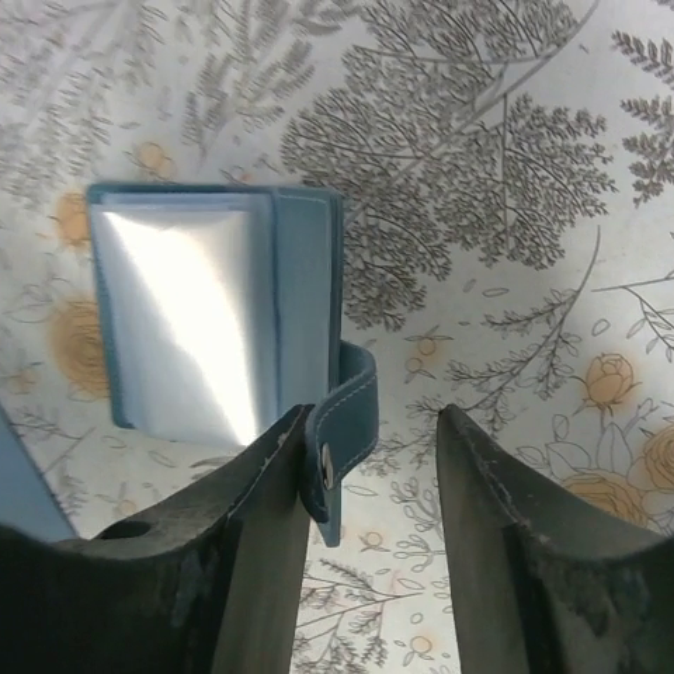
### Is it a move to the right to line the TCP up with the blue card holder near x=216, y=253?
no

### Is the floral cloth near x=650, y=179 at a distance of less than 20 centimeters from the tips of the gripper fingers?
yes

### find the forward offset of the blue card holder near x=216, y=253 from the fingertips along the tool axis
Answer in a sentence.
In the pointing direction, the distance still to close between the jaws and the blue card holder near x=216, y=253 is 8.7 centimeters.

